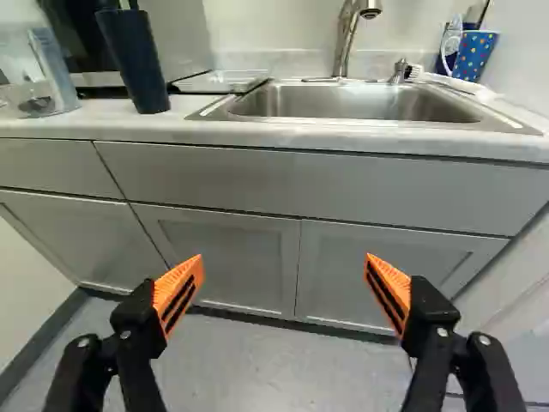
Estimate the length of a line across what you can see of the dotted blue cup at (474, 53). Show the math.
Physical size ≈ 8.2 cm
Edge pixels: (459, 49), (487, 58)
Apparent size = sqrt((487 - 459)^2 + (58 - 49)^2) = 29 px
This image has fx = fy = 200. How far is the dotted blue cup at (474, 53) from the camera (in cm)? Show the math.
Depth = focal length * physical size / apparent size = 200 * 8.2 / 29 = 56.6 cm
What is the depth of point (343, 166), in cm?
38.7
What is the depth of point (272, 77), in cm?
79.6
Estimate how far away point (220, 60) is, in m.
0.81
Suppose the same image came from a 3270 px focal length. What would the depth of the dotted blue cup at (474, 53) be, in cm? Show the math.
Depth = focal length * physical size / apparent size = 3270 * 8.2 / 29 = 924.6 cm
